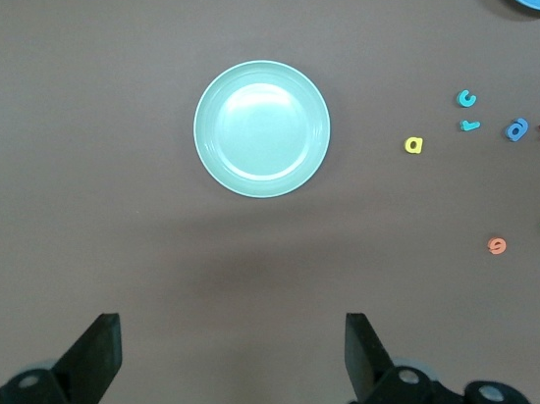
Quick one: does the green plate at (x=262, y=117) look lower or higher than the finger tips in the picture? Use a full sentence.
The green plate at (x=262, y=117) is higher in the picture.
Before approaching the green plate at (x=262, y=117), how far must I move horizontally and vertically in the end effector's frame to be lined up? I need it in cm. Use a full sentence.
The alignment correction needed for the green plate at (x=262, y=117) in the gripper frame is 1.6 cm right and 11.7 cm up.
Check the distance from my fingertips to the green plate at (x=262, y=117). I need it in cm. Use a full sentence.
The gap between the jaw tips and the green plate is about 43.1 cm.
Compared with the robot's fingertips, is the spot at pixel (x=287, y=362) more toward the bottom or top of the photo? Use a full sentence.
The spot at pixel (x=287, y=362) is nearer the bottom of the photo than the robot's fingertips.
